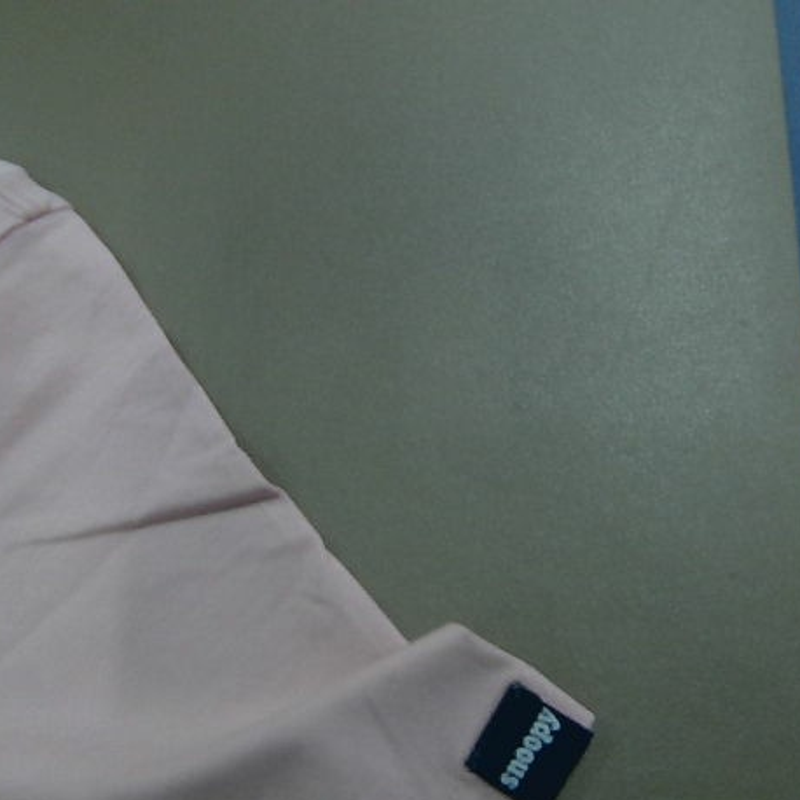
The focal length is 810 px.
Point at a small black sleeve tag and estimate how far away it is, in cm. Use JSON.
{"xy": [531, 746], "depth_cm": 17.3}
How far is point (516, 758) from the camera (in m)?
0.17
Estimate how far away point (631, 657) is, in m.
0.18
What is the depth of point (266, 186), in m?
0.23
